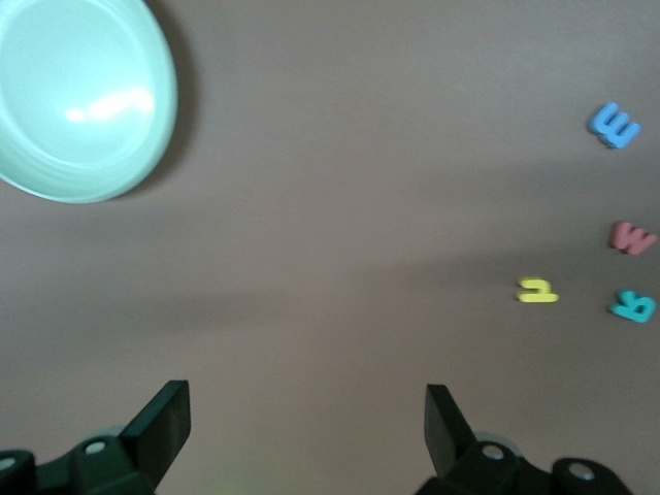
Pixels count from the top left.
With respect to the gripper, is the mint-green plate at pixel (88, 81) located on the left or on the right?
Left.
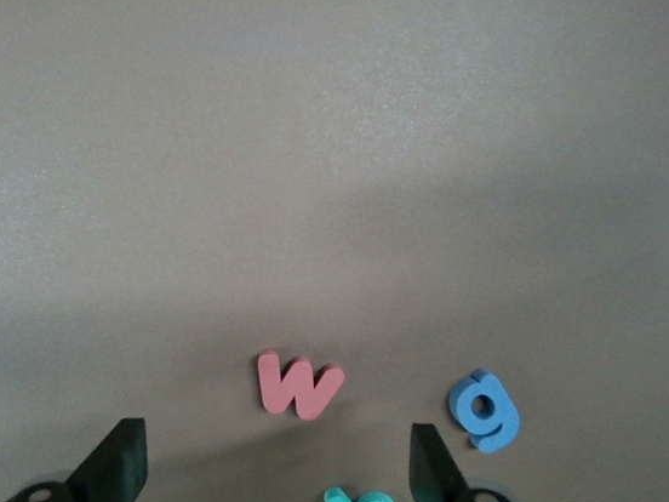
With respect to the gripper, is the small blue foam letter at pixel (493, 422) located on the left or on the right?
Right.
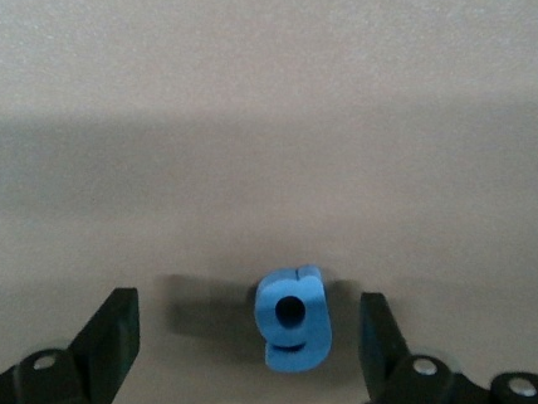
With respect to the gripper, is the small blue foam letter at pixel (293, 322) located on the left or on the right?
Right.
